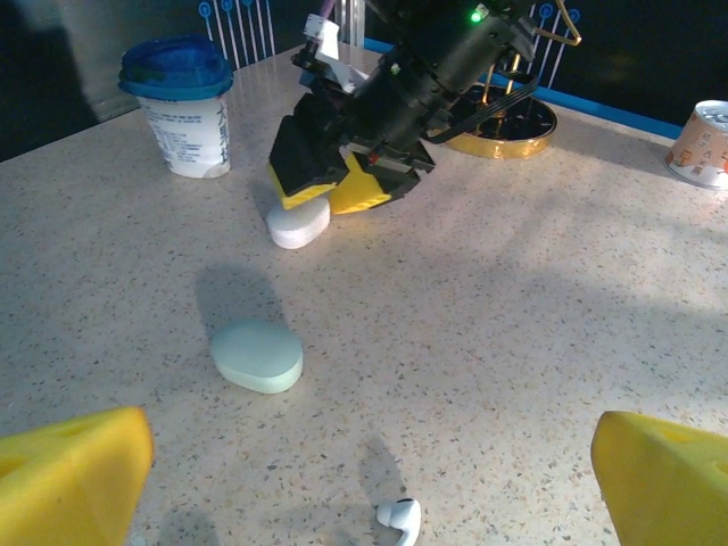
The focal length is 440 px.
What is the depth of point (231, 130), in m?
0.521
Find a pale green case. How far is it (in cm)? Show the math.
Location: (257, 355)
Edge pixels: (209, 350), (303, 362)
Span in pixels = sqrt((303 - 209)^2 + (362 - 350)^2) = 95 px
True span: about 5.9 cm
Depth = focal length * true span / span in pixels = 440 * 5.9 / 95 = 27.3 cm
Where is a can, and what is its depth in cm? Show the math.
Location: (702, 141)
Edge pixels: (696, 104), (696, 184)
Span in pixels = 184 - 104 = 80 px
True span: about 8.4 cm
Depth = focal length * true span / span in pixels = 440 * 8.4 / 80 = 46.2 cm
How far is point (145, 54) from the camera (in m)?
0.388
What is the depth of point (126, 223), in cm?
39.6
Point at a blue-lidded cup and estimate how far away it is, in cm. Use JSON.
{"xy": [180, 105], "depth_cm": 38.1}
